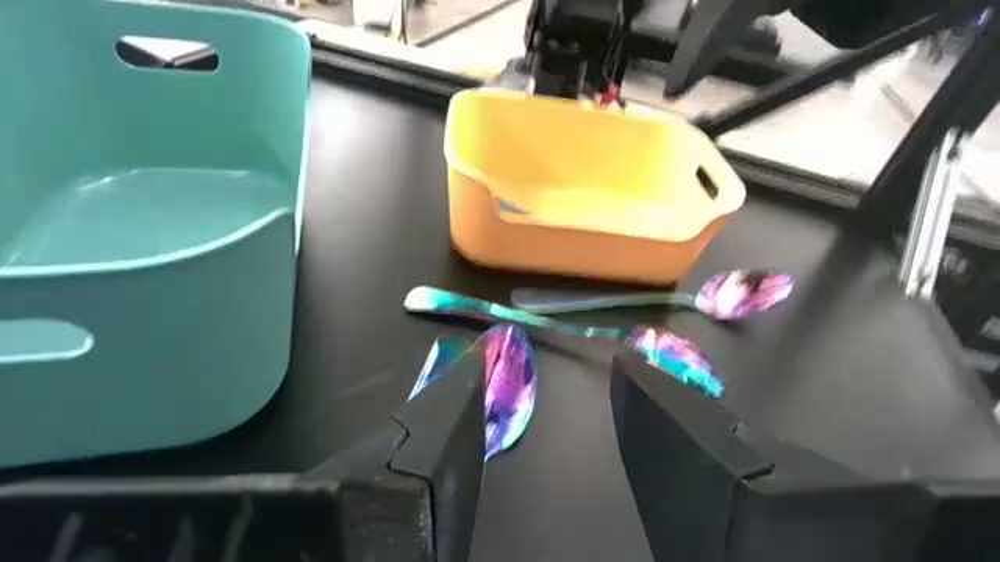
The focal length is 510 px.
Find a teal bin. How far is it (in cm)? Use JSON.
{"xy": [153, 153], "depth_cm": 36.3}
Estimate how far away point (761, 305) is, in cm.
33.8
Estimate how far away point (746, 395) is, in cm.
30.6
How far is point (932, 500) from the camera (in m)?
0.036
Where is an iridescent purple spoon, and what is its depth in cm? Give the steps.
Pixel: (741, 291)
Edge pixels: (534, 313), (791, 290)
Size in the image = √((791 − 534)² + (313 − 290)²) = 258 px
Physical size ≈ 17.3 cm
Distance from the camera = focal length × physical size ÷ size in the image = 510 × 17.3 ÷ 258 = 34.2 cm
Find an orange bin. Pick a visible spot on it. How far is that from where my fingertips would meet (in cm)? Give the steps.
Where the fingertips would meet: pixel (551, 374), depth ≈ 11.0 cm
Orange bin: pixel (596, 192), depth ≈ 44.4 cm
Ahead = object depth − fingertip depth = 44.4 − 11.0 = 33.4 cm
Right of the fingertips ≈ 7.0 cm
Down from the fingertips ≈ -10.1 cm
Total distance = √(ahead² + right² + down²) = √(33.4² + 7.0² + (-10.1)²) = 35.6 cm
